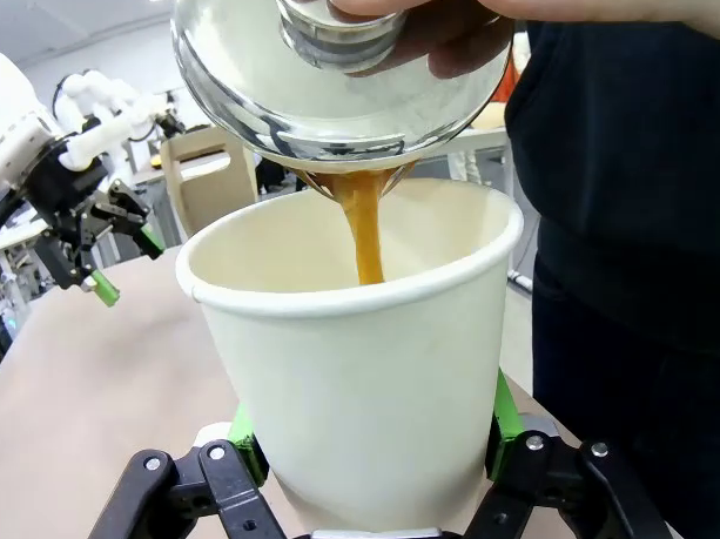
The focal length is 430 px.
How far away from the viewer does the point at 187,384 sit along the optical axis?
1.313ft

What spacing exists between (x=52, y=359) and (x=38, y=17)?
4.600 m

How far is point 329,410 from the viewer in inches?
3.08

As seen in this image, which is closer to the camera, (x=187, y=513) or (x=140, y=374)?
(x=187, y=513)

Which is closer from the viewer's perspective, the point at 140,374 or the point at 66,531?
the point at 66,531

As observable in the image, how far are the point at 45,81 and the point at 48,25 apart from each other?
146.5 cm

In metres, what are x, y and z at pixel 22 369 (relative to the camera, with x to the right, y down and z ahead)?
(-0.469, 0.137, 0.453)

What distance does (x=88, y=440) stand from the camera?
32.9 centimetres

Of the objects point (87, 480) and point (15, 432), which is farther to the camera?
point (15, 432)

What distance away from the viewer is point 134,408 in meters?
0.371

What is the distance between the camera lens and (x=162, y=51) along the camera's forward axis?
16.372 ft

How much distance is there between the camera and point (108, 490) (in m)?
0.276

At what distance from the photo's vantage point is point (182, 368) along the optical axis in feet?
1.403

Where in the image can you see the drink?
(369,224)

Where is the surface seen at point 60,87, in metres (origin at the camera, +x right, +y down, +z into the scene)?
(-1.418, -0.870, 1.550)

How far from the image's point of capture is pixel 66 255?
13.93 inches

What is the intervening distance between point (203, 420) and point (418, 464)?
12.45 inches

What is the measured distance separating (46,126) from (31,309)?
6.780 feet
